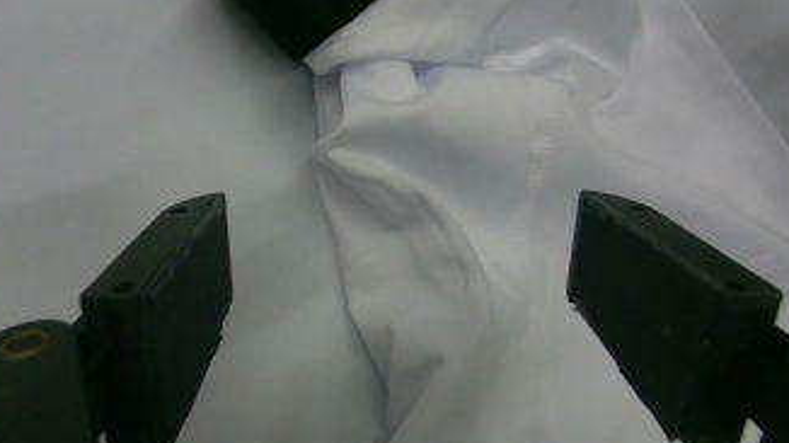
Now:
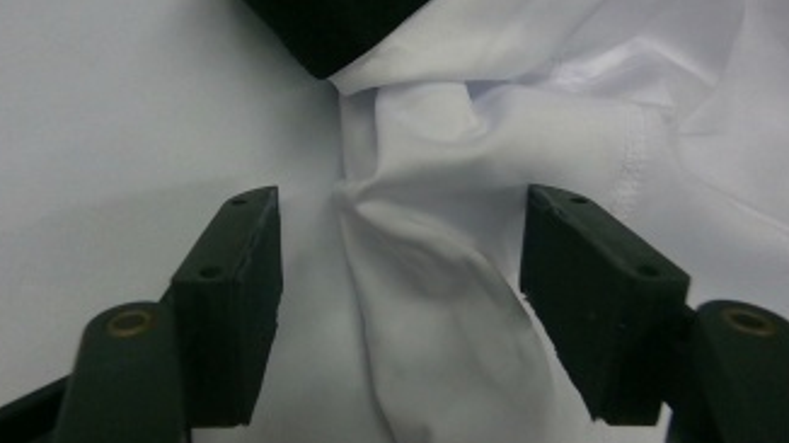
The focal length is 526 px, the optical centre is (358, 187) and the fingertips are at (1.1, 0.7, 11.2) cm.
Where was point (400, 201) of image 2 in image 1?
[362, 150]
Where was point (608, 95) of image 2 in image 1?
[523, 73]
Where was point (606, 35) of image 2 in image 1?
[525, 34]
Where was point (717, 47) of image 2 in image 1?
[617, 44]
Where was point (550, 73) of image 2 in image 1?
[483, 63]
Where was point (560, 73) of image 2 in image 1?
[491, 64]
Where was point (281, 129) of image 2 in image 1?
[265, 110]
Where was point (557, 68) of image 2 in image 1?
[489, 60]
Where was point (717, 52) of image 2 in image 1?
[618, 48]
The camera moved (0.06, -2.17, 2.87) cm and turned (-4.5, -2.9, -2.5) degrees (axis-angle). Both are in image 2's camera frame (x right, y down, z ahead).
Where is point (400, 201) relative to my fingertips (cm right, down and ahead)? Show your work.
Same point in image 1: (362, 150)
Lens distortion: small
With the camera's turn undone = (362, 150) rotated by (4.5, 2.9, 2.5) degrees = (391, 109)
Shift in y = 109 − 201 = -92 px
Pixels from centre = 109 − 187 = -78 px
Depth = (focal length × move down − pixels from centre × move ahead) ÷ shift = (526 × (-2.17) − (-78) × 2.87) ÷ (-92) = (-1141.42 − (-223.86)) ÷ (-92) = -917.56 ÷ (-92) = 10.0 cm
Right of the camera = (x − centre x) × depth ÷ focal length = (400 − 358) × 10.0 ÷ 526 = 0.8 cm
Down from the camera = (y − centre y) × depth ÷ focal length = (201 − 187) × 10.0 ÷ 526 = 0.3 cm
Offset = (right, down, depth) − fingertips = (0.8, 0.3, 10.0) − (1.1, 0.7, 11.2) = (-0.3, -0.4, -1.2) cm
Between the fingers? yes
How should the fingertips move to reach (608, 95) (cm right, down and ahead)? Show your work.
Same point in image 1: (523, 73)
Lens distortion: small
With the camera's turn undone = (523, 73) rotated by (4.5, 2.9, 2.5) degrees = (562, 35)
Shift in y = 35 − 95 = -60 px
Pixels from centre = 35 − 187 = -152 px
Depth = (focal length × move down − pixels from centre × move ahead) ÷ shift = (526 × (-2.17) − (-152) × 2.87) ÷ (-60) = (-1141.42 − (-436.24)) ÷ (-60) = -705.18 ÷ (-60) = 11.8 cm
Right of the camera = (x − centre x) × depth ÷ focal length = (608 − 358) × 11.8 ÷ 526 = 5.6 cm
Down from the camera = (y − centre y) × depth ÷ focal length = (95 − 187) × 11.8 ÷ 526 = -2.1 cm
Offset = (right, down, depth) − fingertips = (5.6, -2.1, 11.8) − (1.1, 0.7, 11.2) = (4.5, -2.8, 0.6) cm
Between the fingers? no
